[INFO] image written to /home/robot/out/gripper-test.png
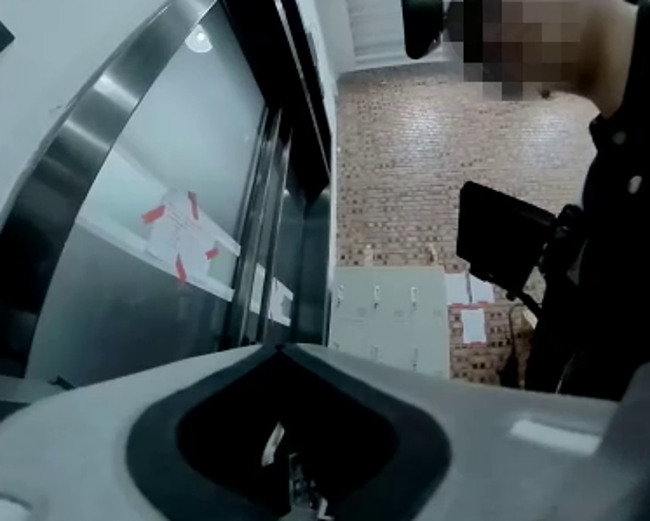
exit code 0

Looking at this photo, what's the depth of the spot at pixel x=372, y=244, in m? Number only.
2.65
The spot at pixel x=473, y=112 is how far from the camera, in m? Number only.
3.12
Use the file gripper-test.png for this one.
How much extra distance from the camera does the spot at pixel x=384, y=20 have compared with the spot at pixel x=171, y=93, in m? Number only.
2.75
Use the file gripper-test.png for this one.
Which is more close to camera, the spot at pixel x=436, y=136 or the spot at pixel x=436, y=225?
spot at pixel x=436, y=225
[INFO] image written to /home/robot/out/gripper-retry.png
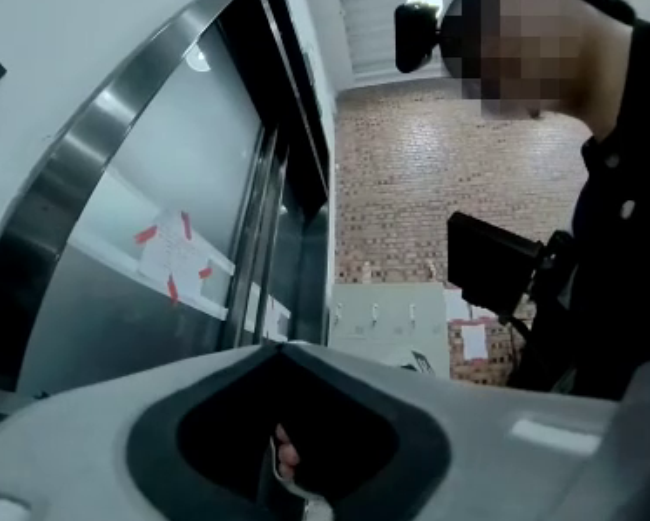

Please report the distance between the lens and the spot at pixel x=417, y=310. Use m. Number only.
1.99
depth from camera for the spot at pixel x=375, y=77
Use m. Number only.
4.12
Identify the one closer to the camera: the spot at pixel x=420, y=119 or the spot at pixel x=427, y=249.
spot at pixel x=427, y=249
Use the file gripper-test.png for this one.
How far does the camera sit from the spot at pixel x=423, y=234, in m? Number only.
2.60
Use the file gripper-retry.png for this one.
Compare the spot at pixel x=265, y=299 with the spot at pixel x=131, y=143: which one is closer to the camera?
spot at pixel x=131, y=143
